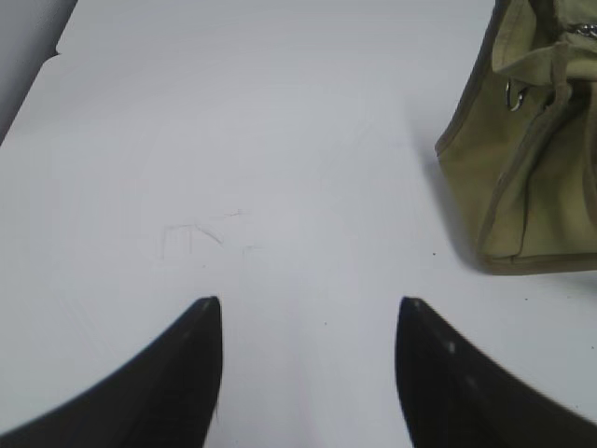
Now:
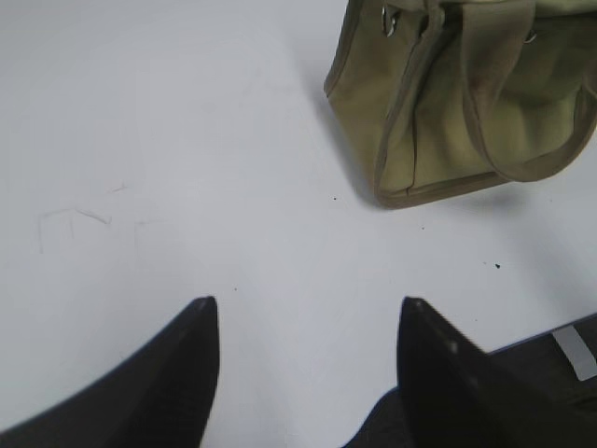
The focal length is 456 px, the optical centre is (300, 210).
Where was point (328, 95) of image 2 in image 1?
[439, 154]
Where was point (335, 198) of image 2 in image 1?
[434, 253]
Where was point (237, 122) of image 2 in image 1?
[347, 170]
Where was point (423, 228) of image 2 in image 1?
[524, 299]
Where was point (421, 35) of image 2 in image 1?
[545, 107]
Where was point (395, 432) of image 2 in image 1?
out of view
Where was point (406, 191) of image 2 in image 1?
[511, 259]
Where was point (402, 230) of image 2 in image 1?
[501, 297]
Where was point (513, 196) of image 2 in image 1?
out of view
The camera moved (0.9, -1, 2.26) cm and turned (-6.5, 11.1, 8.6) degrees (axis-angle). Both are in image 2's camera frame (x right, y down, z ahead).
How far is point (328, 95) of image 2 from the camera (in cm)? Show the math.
Same point in image 1: (439, 154)
Lens distortion: small
Corrected for the turn = (439, 154) rotated by (6.5, -11.1, -8.6) degrees = (335, 90)
Shift in x = 335 - 328 = 7 px, too small to triangulate
Depth ≈ 46.3 cm
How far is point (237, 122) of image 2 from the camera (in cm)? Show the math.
Same point in image 1: (347, 170)
Lens distortion: small
Corrected for the turn = (347, 170) rotated by (6.5, -11.1, -8.6) degrees = (248, 117)
Shift in x = 248 - 237 = 11 px
Pixels from centre = 248 - 300 = -52 px
Depth = (focal length × move right - pixels from centre × move ahead) / shift = (456 × 0.9 - (-52) × 2.26) / 11 = (410.4 - (-117.52)) / 11 = 527.92 / 11 = 48.0 cm
